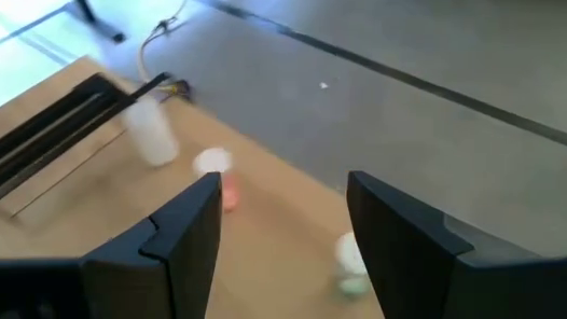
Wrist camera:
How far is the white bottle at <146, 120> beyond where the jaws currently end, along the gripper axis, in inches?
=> about 7.7 in
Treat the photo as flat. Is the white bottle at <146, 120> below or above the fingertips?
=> above
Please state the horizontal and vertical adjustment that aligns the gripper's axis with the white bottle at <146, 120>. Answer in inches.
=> left by 4.3 in, down by 1.9 in
